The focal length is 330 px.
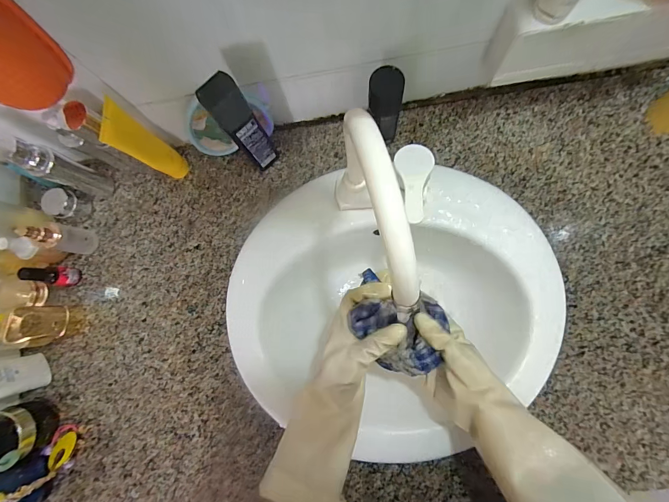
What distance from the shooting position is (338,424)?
0.36 m

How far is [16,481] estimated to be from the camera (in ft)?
1.58

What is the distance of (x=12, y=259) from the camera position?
20.62 inches

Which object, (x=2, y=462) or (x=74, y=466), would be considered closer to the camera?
(x=2, y=462)

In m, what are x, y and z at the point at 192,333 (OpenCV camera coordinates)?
(-0.230, 0.133, 0.536)

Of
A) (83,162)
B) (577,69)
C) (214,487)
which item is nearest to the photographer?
(577,69)

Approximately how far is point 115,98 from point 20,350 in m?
0.44

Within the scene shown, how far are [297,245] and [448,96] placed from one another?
0.35 meters

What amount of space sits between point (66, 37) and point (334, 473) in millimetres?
557

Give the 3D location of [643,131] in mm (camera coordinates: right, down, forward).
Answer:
(472, -183, 506)

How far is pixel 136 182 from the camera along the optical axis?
0.58 meters

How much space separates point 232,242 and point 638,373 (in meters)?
0.63

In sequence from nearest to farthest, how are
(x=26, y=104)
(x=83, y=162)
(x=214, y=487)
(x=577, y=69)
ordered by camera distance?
1. (x=26, y=104)
2. (x=577, y=69)
3. (x=214, y=487)
4. (x=83, y=162)

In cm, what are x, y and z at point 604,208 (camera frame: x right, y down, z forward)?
(40.5, -6.4, 49.8)

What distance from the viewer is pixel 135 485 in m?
0.51

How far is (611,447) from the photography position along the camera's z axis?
1.495ft

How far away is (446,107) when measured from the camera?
1.785 ft

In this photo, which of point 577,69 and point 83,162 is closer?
point 577,69

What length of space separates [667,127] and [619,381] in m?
0.39

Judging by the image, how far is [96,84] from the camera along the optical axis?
0.42 meters

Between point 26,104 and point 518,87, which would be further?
point 518,87

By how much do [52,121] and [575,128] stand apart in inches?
29.68

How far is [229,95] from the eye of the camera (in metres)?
0.40
